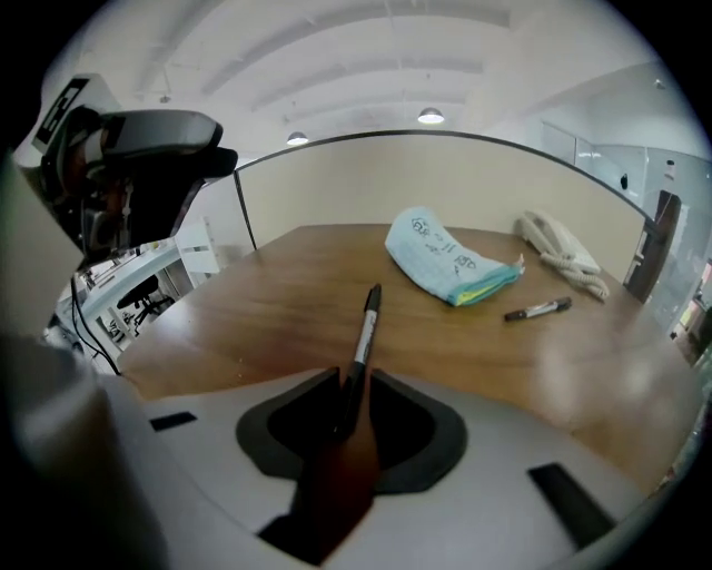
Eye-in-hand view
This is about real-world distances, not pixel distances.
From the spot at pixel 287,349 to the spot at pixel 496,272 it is 0.253 m.
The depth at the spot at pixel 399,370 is 0.113 m.
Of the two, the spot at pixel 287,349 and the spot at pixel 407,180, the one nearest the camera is the spot at pixel 287,349.
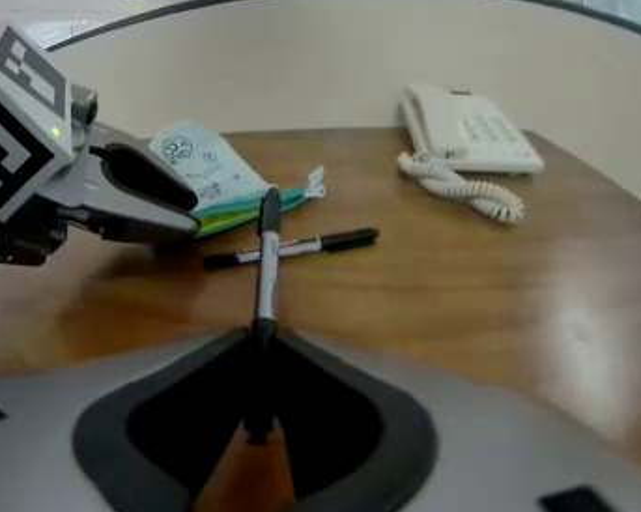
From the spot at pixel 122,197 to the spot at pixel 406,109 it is 0.427 m.
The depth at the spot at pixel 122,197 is 0.155 m.
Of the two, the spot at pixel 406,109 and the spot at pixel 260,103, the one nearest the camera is the spot at pixel 406,109.
